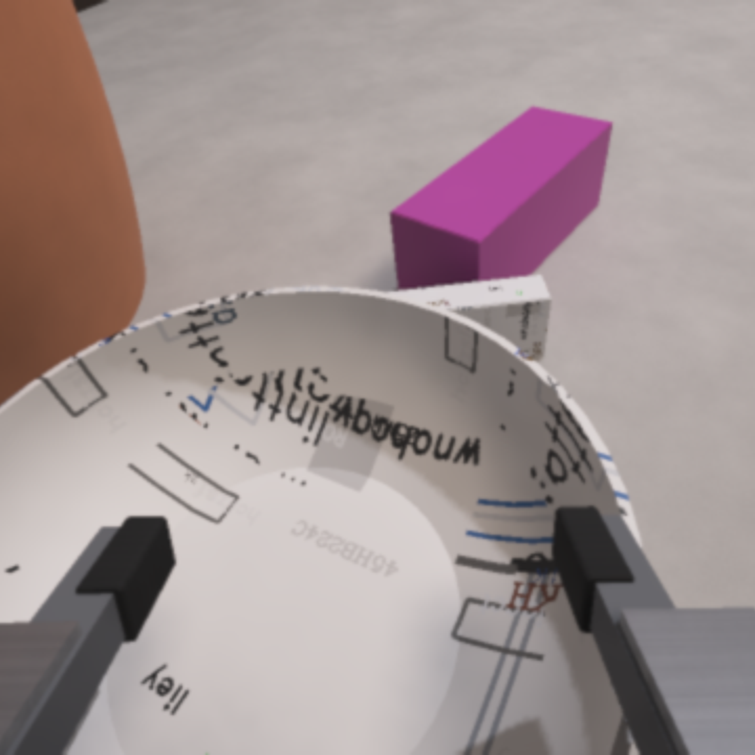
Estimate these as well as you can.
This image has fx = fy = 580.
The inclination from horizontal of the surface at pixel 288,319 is 81 deg.
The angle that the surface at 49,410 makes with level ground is 83 deg.
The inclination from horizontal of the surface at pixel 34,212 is 83 deg.
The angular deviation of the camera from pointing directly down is 44 deg.
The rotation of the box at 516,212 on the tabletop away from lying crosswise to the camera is 50 deg.
